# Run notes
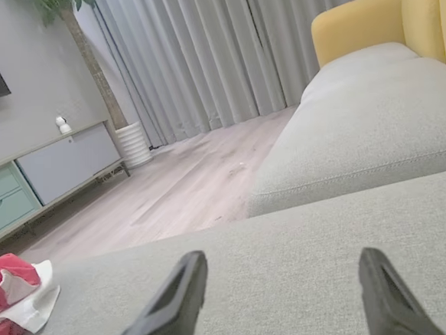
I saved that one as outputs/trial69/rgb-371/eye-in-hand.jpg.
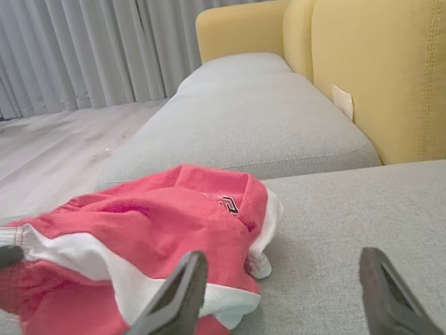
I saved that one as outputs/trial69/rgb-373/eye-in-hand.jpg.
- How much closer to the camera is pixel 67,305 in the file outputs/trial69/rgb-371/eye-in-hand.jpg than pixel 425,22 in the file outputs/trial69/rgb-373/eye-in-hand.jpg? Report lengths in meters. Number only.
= 0.11
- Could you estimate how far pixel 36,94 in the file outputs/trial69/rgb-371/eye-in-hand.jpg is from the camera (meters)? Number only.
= 3.32
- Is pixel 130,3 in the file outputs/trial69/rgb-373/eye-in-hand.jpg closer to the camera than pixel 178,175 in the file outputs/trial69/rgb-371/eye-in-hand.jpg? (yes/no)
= no
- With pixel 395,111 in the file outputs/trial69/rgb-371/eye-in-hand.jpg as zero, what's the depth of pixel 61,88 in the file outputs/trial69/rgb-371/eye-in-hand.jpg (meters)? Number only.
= 2.79
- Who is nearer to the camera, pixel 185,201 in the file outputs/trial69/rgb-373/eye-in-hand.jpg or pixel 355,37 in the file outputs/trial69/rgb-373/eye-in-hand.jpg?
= pixel 185,201 in the file outputs/trial69/rgb-373/eye-in-hand.jpg
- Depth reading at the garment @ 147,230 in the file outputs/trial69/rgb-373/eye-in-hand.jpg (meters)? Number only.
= 0.25
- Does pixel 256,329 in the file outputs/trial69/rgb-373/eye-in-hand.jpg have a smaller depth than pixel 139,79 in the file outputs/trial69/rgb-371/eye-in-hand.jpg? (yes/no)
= yes
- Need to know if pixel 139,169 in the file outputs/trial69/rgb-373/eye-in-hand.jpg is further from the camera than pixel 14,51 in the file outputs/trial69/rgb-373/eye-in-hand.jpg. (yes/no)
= no
